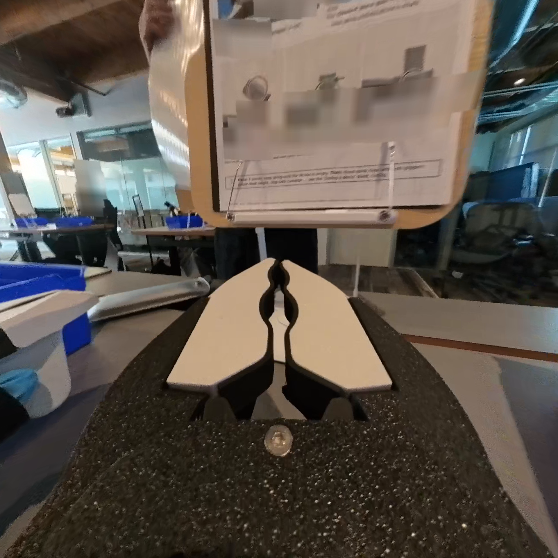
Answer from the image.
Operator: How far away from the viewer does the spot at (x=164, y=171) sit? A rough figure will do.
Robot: 438 cm from the camera.
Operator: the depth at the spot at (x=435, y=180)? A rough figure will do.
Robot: That's 25 cm.
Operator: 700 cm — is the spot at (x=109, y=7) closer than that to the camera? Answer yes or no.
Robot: Yes
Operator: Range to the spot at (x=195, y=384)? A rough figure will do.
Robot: The camera is 6 cm from the spot at (x=195, y=384).
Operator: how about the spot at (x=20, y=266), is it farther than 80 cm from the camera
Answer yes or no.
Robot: No
